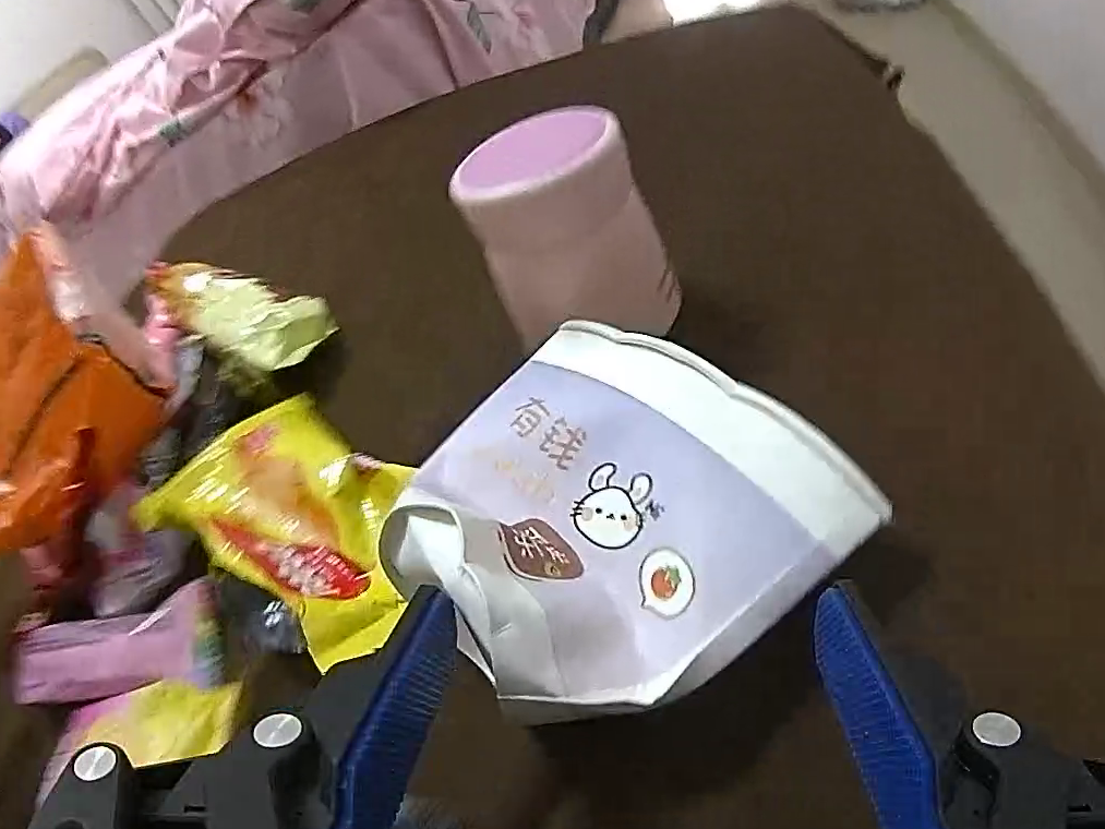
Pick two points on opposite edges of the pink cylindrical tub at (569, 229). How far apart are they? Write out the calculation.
Real size ≈ 4.8 cm
Edge pixels: (487, 265), (648, 207)
Apparent size = √((648 − 487)² + (265 − 207)²) = 171 px
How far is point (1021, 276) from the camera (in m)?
0.175
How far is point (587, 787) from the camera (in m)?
0.123
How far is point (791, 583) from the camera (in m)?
0.122
